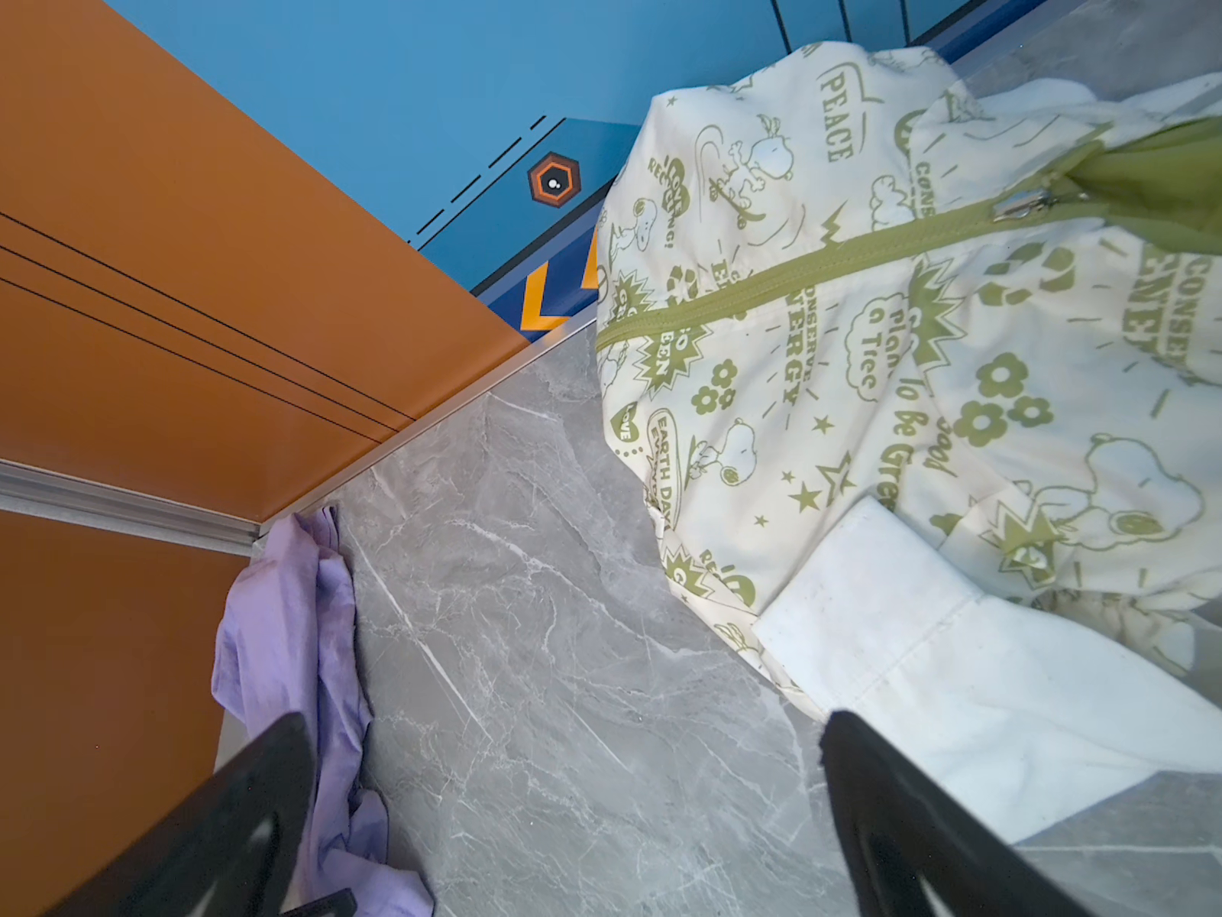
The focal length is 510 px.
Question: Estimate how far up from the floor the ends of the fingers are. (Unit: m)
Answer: 0.259m

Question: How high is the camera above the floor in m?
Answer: 0.344m

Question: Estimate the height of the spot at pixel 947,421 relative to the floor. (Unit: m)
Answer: 0.103m

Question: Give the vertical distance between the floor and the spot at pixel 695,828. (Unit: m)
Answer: 0.000m

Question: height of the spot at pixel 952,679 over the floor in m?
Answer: 0.078m

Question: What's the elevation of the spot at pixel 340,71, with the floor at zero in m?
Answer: 0.264m

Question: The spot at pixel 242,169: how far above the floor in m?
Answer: 0.275m

